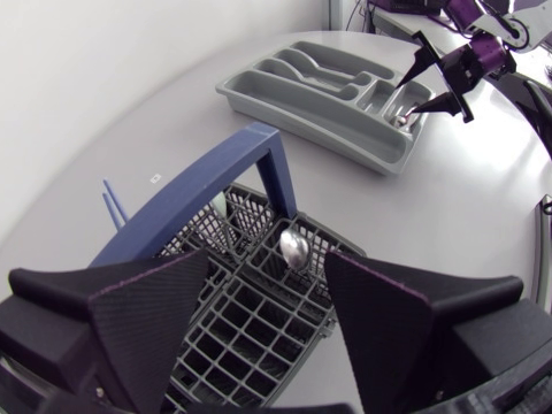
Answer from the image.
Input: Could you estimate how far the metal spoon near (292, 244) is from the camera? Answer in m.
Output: The z-distance from the camera to the metal spoon near (292, 244) is 0.161 m.
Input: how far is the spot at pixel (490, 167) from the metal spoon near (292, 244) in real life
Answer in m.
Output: The spot at pixel (490, 167) lies at a distance from the metal spoon near (292, 244) of about 0.432 m.
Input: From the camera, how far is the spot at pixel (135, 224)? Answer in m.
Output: Measured from the camera, the spot at pixel (135, 224) is 0.089 m away.
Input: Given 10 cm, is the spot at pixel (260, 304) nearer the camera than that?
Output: No
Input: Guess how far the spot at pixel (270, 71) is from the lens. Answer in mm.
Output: The camera is separated from the spot at pixel (270, 71) by 510 mm.
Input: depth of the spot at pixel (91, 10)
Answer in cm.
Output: The spot at pixel (91, 10) is at a depth of 33.0 cm.
